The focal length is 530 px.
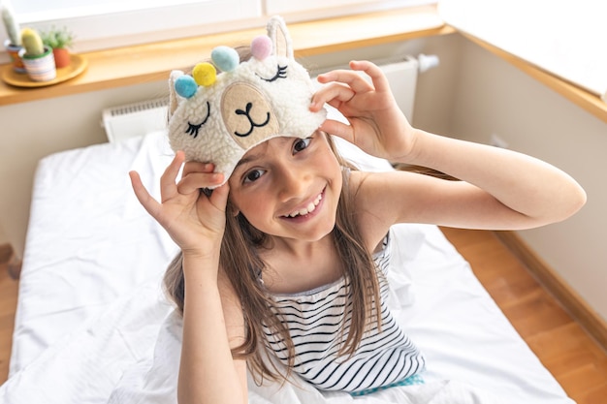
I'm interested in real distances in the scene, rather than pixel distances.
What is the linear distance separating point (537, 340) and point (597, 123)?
66cm

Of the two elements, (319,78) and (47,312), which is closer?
(319,78)

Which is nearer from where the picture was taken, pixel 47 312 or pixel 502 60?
pixel 47 312

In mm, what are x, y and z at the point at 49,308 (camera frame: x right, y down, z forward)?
(-576, 242, 1208)

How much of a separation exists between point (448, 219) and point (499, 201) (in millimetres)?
93

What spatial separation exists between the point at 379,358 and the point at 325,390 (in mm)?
124

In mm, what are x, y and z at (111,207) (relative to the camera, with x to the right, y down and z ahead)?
(-528, 16, 1457)

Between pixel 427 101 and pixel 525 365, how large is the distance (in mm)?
1224

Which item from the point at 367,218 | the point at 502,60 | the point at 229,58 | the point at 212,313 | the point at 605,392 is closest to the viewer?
the point at 229,58

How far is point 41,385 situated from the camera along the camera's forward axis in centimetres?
102

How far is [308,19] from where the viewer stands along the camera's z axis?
6.27ft

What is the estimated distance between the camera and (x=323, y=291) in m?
0.95

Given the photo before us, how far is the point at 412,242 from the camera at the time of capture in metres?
1.34

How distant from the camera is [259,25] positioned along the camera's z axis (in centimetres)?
186

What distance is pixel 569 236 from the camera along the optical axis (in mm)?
1630

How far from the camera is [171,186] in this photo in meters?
0.77

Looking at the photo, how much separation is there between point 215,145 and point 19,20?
1288 millimetres

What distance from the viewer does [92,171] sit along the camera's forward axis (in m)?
1.55

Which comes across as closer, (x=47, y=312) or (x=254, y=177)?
(x=254, y=177)

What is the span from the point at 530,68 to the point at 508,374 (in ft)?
3.00

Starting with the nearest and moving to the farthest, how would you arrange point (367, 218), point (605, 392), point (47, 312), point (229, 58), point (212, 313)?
point (229, 58) → point (212, 313) → point (367, 218) → point (47, 312) → point (605, 392)

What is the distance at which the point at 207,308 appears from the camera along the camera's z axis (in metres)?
0.81

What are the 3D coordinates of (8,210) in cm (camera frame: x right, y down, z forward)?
(-101, 3, 182)
